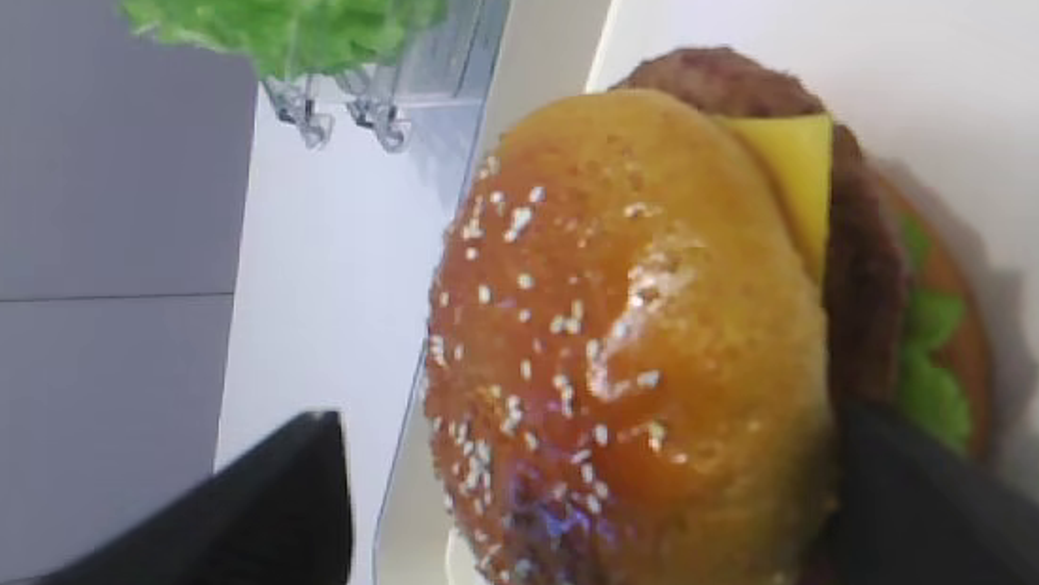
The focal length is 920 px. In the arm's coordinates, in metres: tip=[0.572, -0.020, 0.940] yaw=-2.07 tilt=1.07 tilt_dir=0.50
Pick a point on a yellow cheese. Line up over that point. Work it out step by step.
Yellow cheese: pixel (798, 176)
Where the gripper would land: (586, 508)
Gap right in the image ≈ 0.016 m
Gap up in the image ≈ 0.044 m
Image right, in the arm's axes = (cos(yaw), sin(yaw)) = (cos(-2.07), sin(-2.07)) = (-0.479, -0.878)
Image up, in the arm's axes = (-sin(yaw), cos(yaw)) = (0.878, -0.479)
Move = gap right × image right + gap up × image up = 0.016 × (-0.479, -0.878) + 0.044 × (0.878, -0.479) = (0.031, -0.035) m
Target = tip + move = (0.572, -0.020) + (0.031, -0.035) = (0.603, -0.055) m
Distance to move = √(0.031² + (-0.035)²) = 0.047 m
Lined up before the move (within 0.02 m)? 0.047 ≥ 0.02, so no
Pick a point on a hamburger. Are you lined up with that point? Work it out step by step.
Hamburger: pixel (634, 376)
Where the gripper would land: (586, 508)
Gap right in the image ≈ 0.011 m
Gap up in the image ≈ 0.017 m
Image right, in the arm's axes = (cos(yaw), sin(yaw)) = (cos(-2.07), sin(-2.07)) = (-0.479, -0.878)
Image up, in the arm's axes = (-sin(yaw), cos(yaw)) = (0.878, -0.479)
Move = gap right × image right + gap up × image up = 0.011 × (-0.479, -0.878) + 0.017 × (0.878, -0.479) = (0.010, -0.018) m
Target = tip + move = (0.572, -0.020) + (0.010, -0.018) = (0.582, -0.038) m
Distance to move = √(0.010² + (-0.018)²) = 0.021 m
Lined up (within 0.02 m)? 0.021 ≥ 0.02, so no
